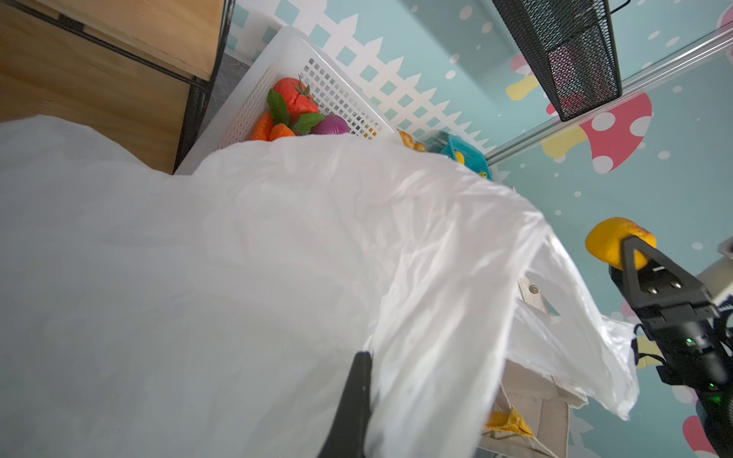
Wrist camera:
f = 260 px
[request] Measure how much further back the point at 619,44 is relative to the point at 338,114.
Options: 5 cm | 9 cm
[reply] 9 cm
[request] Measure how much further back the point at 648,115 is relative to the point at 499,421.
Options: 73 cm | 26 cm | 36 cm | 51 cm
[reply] 36 cm
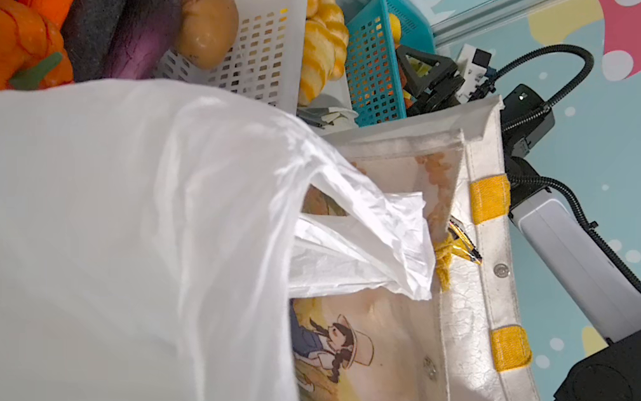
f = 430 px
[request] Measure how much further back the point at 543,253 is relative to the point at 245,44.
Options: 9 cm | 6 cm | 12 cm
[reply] 12 cm
